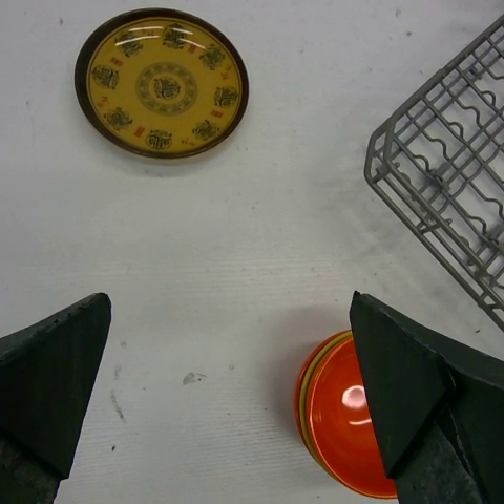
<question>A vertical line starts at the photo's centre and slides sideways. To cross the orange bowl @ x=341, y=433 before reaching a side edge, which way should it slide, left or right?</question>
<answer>Right.</answer>
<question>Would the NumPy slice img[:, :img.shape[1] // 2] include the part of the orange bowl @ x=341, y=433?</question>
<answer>No.</answer>
